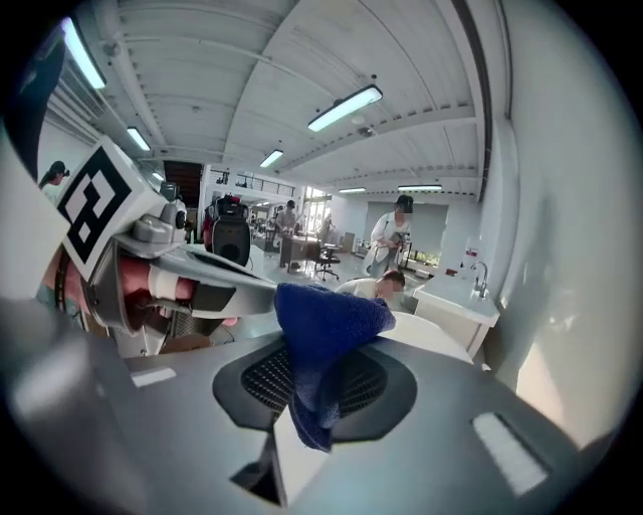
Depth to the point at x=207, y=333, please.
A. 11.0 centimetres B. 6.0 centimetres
A. 11.0 centimetres

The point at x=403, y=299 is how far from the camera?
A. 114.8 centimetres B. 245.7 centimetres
B. 245.7 centimetres

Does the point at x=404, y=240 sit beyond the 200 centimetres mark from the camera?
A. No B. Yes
A. No

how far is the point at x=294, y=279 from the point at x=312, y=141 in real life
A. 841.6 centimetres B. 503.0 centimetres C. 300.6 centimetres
C. 300.6 centimetres

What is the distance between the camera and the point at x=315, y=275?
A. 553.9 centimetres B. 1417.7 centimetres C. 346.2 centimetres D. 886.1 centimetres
C. 346.2 centimetres

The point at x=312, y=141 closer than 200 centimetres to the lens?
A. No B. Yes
A. No

